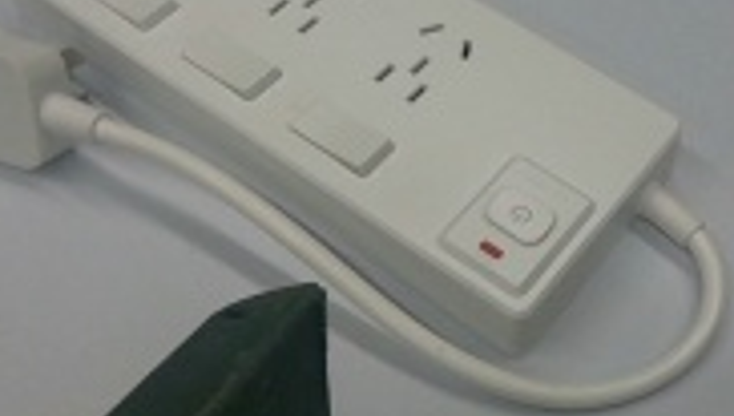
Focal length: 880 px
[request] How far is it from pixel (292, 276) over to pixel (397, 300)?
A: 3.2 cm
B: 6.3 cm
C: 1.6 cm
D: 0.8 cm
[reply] A
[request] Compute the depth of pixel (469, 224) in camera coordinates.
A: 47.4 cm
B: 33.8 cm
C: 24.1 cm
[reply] C
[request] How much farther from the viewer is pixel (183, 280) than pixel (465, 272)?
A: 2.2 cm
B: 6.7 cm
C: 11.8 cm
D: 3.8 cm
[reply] D
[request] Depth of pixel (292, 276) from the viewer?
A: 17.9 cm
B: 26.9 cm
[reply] B
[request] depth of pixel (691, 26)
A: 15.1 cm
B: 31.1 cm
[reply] B
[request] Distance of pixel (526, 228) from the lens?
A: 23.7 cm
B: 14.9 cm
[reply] A
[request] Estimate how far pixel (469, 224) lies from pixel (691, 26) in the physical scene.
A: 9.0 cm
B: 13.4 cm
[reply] B
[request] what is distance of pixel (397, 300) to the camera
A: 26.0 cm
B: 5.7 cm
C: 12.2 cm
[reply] A
